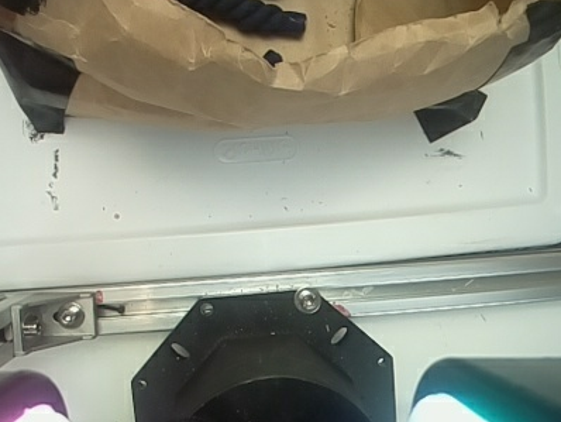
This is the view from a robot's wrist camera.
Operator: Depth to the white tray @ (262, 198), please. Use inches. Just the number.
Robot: 11.4
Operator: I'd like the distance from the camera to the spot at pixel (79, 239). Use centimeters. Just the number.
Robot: 27.8
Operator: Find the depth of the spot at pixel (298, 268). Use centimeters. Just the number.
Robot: 29.4
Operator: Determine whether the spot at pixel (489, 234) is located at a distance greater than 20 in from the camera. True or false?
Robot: False.
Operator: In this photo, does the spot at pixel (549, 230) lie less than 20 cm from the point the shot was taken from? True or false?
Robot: False.
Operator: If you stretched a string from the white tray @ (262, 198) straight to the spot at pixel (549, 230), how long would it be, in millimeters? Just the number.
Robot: 185
